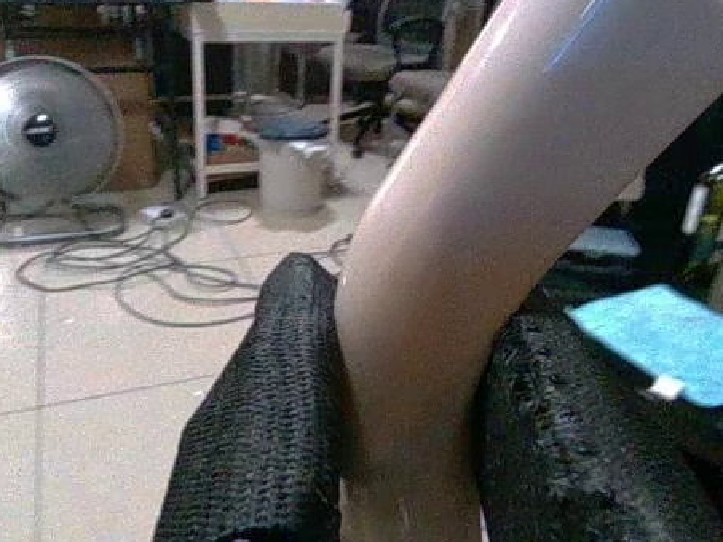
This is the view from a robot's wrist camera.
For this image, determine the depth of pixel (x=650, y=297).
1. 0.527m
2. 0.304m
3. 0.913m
3
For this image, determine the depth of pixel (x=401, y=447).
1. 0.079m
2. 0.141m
1
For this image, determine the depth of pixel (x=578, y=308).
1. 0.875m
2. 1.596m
1
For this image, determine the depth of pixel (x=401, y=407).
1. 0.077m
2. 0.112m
1
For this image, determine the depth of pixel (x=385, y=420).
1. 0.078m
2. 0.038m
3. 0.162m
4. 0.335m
1
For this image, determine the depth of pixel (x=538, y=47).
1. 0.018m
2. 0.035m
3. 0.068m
3
